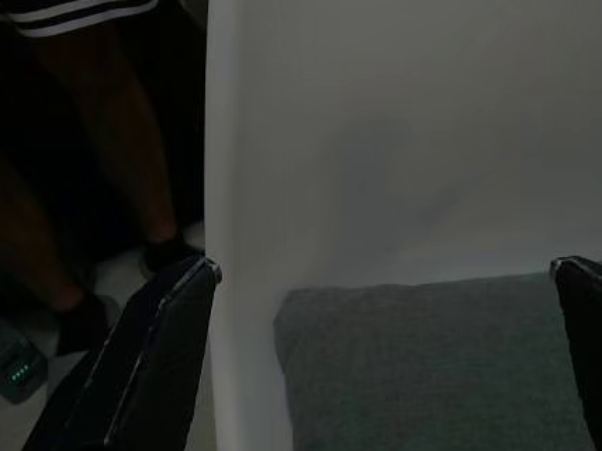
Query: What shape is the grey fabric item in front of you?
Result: Roughly rectangular, with rounded corners
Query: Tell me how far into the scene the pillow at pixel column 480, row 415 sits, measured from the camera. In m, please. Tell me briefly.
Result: Estimated at 0.297 m.
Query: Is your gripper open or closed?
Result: Your gripper is open, with its two dark fingers spread wide apart.
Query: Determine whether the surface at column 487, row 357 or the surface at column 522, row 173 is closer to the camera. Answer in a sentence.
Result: The surface at column 487, row 357 is closest.
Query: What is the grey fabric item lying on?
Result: It is lying on a smooth white surface.
